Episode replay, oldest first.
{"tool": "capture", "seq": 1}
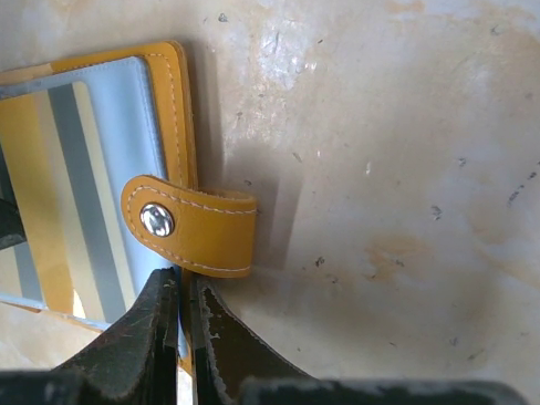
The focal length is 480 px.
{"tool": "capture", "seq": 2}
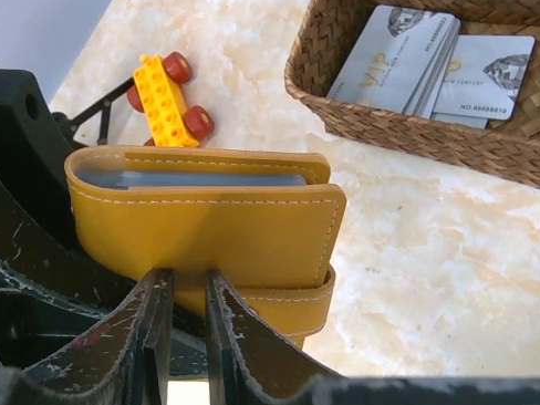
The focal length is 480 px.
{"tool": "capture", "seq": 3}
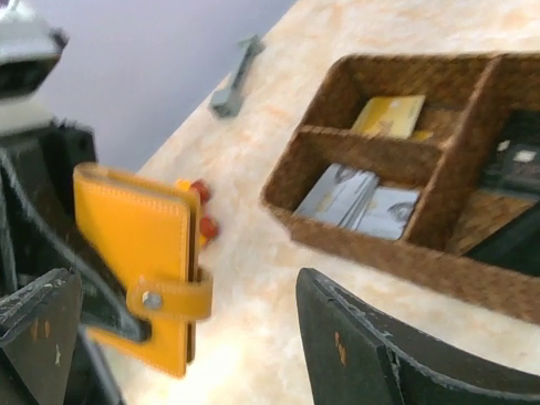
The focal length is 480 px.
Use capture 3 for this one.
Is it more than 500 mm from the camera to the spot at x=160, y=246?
no
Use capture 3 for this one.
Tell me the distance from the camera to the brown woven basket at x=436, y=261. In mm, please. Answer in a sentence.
The picture puts the brown woven basket at x=436, y=261 at a depth of 367 mm.
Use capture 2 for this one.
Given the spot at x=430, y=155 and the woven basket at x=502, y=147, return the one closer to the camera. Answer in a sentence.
Between the spot at x=430, y=155 and the woven basket at x=502, y=147, the lens is nearest to the woven basket at x=502, y=147.
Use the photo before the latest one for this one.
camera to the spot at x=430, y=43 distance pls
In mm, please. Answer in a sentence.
The picture puts the spot at x=430, y=43 at a depth of 327 mm.
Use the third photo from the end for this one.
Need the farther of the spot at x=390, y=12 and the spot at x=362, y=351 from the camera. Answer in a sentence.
As for the spot at x=390, y=12 and the spot at x=362, y=351, the farther away is the spot at x=362, y=351.
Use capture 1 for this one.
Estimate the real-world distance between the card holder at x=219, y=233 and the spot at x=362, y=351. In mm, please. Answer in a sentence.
Measured point to point, the card holder at x=219, y=233 and the spot at x=362, y=351 are 48 mm apart.
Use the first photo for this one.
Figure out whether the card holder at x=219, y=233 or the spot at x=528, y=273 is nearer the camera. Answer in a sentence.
Of the spot at x=528, y=273 and the card holder at x=219, y=233, the camera is closer to the spot at x=528, y=273.
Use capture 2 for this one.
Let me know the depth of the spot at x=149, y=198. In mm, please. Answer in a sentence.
The picture puts the spot at x=149, y=198 at a depth of 121 mm.
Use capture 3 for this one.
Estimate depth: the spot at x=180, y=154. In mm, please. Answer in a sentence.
Measured from the camera, the spot at x=180, y=154 is 703 mm away.
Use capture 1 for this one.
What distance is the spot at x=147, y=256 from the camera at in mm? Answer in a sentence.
The camera's distance to the spot at x=147, y=256 comes out to 145 mm.
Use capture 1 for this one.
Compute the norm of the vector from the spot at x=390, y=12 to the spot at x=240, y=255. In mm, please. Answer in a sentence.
The spot at x=390, y=12 and the spot at x=240, y=255 sit about 69 mm from each other.
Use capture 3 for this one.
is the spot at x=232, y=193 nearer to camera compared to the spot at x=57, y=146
no
